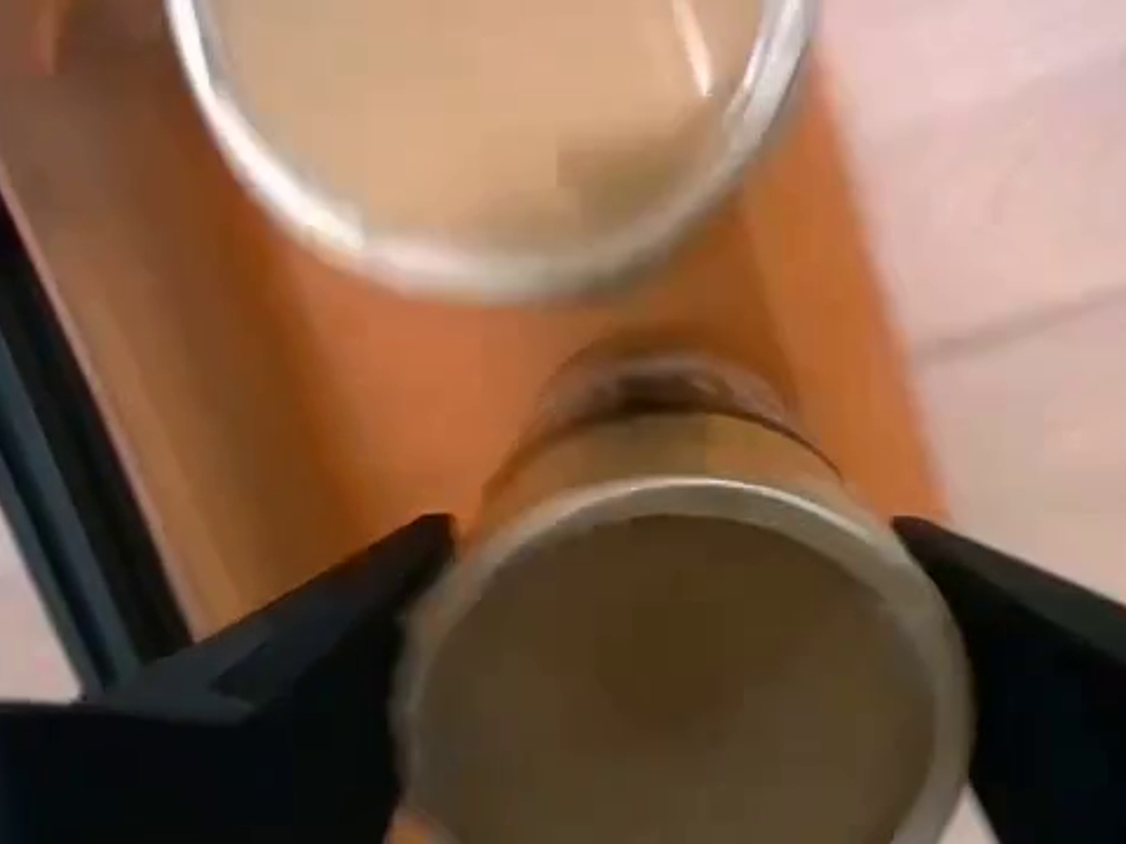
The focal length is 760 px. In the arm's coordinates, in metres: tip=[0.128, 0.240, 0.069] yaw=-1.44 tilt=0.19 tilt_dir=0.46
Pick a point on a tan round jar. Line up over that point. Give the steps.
Tan round jar: pixel (676, 669)
Where the gripper would land: (669, 561)
Error right in the image ≈ 0.000 m
Error up in the image ≈ -0.001 m
Image right, in the arm's axes = (cos(yaw), sin(yaw)) = (cos(-1.44), sin(-1.44)) = (0.130, -0.991)
Image up, in the arm's axes = (-sin(yaw), cos(yaw)) = (0.991, 0.130)
Move = error right × image right + error up × image up = 0.000 × (0.130, -0.991) + (-0.001) × (0.991, 0.130) = (-0.001, 0.000) m
New position = tip + move = (0.128, 0.240) + (-0.001, 0.000) = (0.127, 0.240) m
Distance to move = √((-0.001)² + 0.000²) = 0.001 m
Lined up before the move (within 0.02 m)? 0.001 < 0.02, so yes
